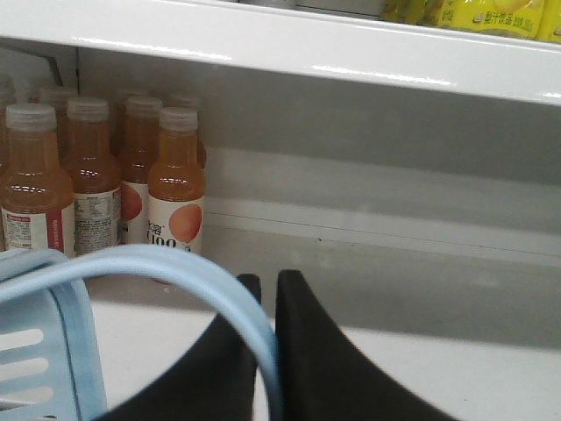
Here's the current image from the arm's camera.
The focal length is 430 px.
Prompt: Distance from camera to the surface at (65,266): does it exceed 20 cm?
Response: no

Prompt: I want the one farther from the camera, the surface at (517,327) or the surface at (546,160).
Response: The farther one is the surface at (546,160).

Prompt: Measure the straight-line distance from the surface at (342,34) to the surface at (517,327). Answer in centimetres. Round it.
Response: Somewhere around 46 cm.

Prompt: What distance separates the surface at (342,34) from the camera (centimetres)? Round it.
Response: Approximately 23 cm.

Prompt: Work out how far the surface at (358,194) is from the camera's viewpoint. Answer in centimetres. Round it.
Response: It's roughly 64 cm from the lens.

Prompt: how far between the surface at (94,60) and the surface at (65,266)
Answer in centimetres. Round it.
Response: Roughly 55 cm in a straight line.

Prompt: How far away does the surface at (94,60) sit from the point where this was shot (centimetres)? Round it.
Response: I'd say 59 cm.

